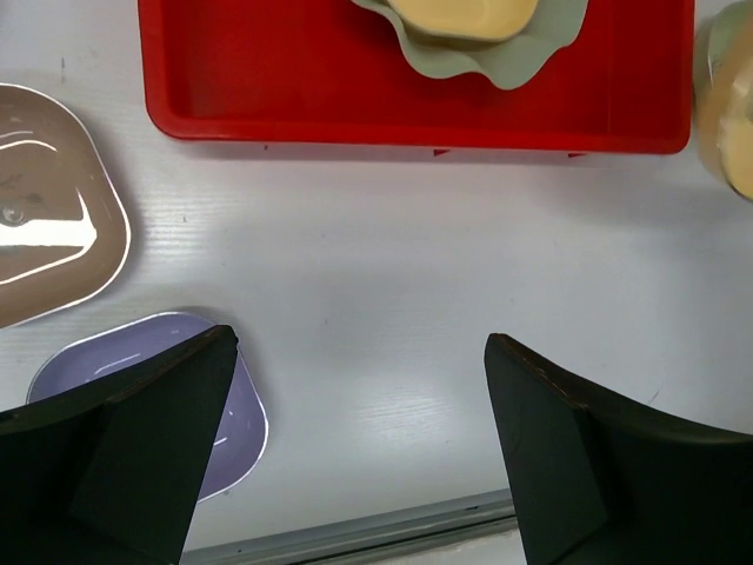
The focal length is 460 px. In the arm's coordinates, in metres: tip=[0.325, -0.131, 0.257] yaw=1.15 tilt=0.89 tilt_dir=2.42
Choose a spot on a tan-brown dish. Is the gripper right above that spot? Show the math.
Tan-brown dish: at (47, 225)
Spot straight below the gripper: (269, 292)
Error right in the picture ~ -0.153 m
Error up in the picture ~ 0.049 m
Picture right, in the arm's axes = (cos(yaw), sin(yaw)) = (cos(1.15), sin(1.15)) = (0.408, 0.913)
Picture up, in the arm's axes = (-sin(yaw), cos(yaw)) = (-0.913, 0.408)
Move = error right * picture right + error up * picture up = -0.153 * (0.408, 0.913) + 0.049 * (-0.913, 0.408) = (-0.107, -0.120) m
Target = tip + move = (0.325, -0.131) + (-0.107, -0.120) = (0.218, -0.251) m
Length of the move = sqrt((-0.107)**2 + (-0.120)**2) = 0.161 m
Lined up (within 0.02 m)? 0.161 >= 0.02, so no
